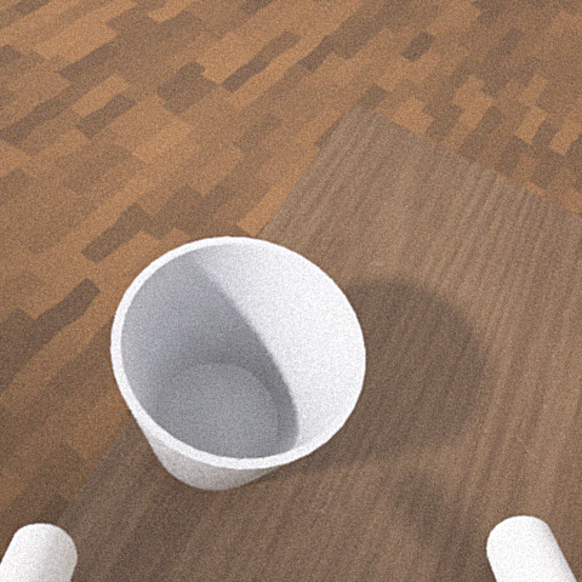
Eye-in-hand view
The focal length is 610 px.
[request] Is the cup at pixel (235, 359) less than 200 mm from the gripper's fingertips?
[reply] Yes.
[request] Guess how far the point at (159, 518) is from the lens.
[reply] ~256 mm.
[request] With 700 mm more along my pointing direction, would I still be short of the point at (581, 211)?
[reply] No.
